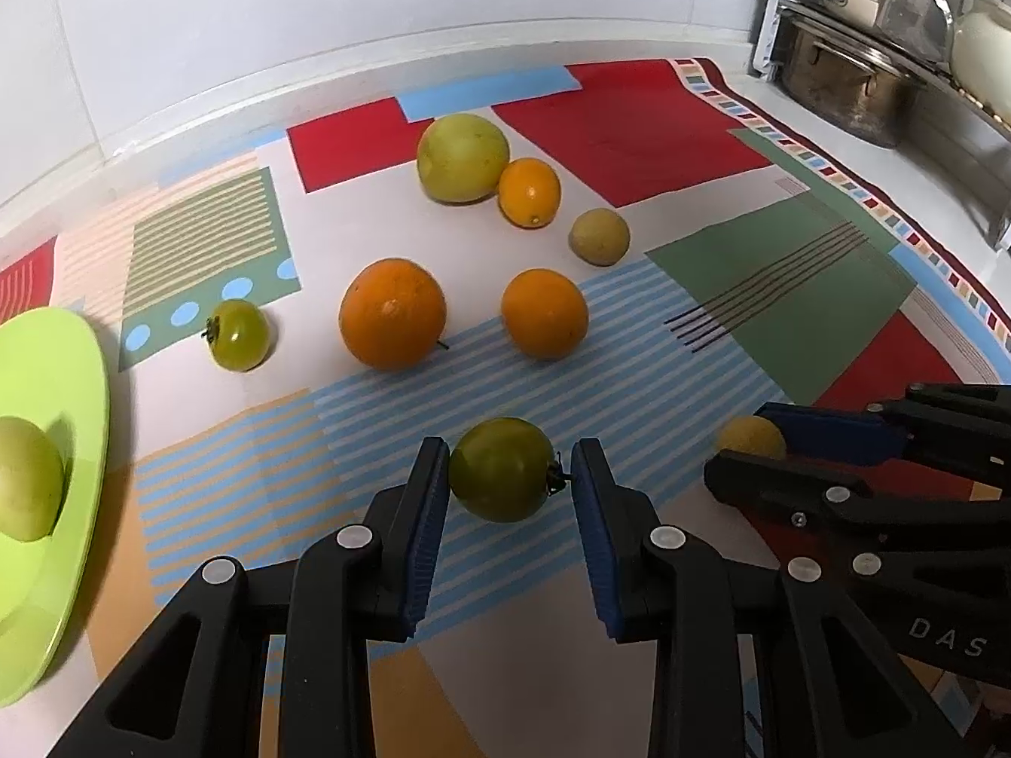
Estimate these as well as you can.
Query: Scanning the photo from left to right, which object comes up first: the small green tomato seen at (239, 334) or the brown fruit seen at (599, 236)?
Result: the small green tomato
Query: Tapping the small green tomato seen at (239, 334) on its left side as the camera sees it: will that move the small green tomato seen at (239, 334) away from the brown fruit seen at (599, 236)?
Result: no
